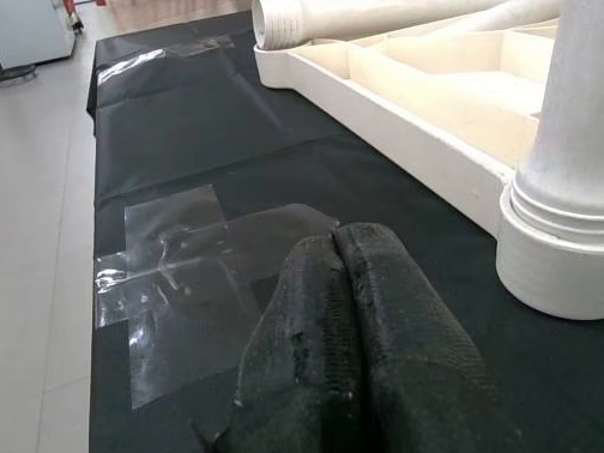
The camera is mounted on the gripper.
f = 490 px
> How far into the scene is the spot at pixel x=198, y=101, counting from the camera? Use a full sentence.
The scene depth at the spot at pixel x=198, y=101 is 44.2 cm.
> Camera distance of the spot at pixel x=445, y=344? Use a full sentence.
The z-distance from the camera to the spot at pixel x=445, y=344 is 6.4 cm.
> Compare the depth of the spot at pixel x=142, y=143 and the spot at pixel x=183, y=254. Which is farther? Use a full sentence.
As for the spot at pixel x=142, y=143 and the spot at pixel x=183, y=254, the farther away is the spot at pixel x=142, y=143.
> The spot at pixel x=302, y=133 and the spot at pixel x=457, y=55: which one is nearer to the camera? Use a full sentence.
In this photo, of the spot at pixel x=302, y=133 and the spot at pixel x=457, y=55, the one closer to the camera is the spot at pixel x=302, y=133.
> The spot at pixel x=156, y=144 — depth? Use a full sentence.
Relative to the camera, the spot at pixel x=156, y=144 sits at a depth of 37.3 cm.
> How far are the spot at pixel x=457, y=55 and the spot at pixel x=156, y=144 from each other? Use a full sentence.
The distance of the spot at pixel x=457, y=55 from the spot at pixel x=156, y=144 is about 26.3 cm.
> Between the spot at pixel x=198, y=101 and the spot at pixel x=302, y=133, how far is it? Use a full sentence.
The direct distance between the spot at pixel x=302, y=133 and the spot at pixel x=198, y=101 works out to 13.7 cm.
> For the log: distance between the spot at pixel x=445, y=344 and the spot at pixel x=183, y=254? Use a full sentence.
Measured in 3D, the distance from the spot at pixel x=445, y=344 to the spot at pixel x=183, y=254 is 20.3 cm.
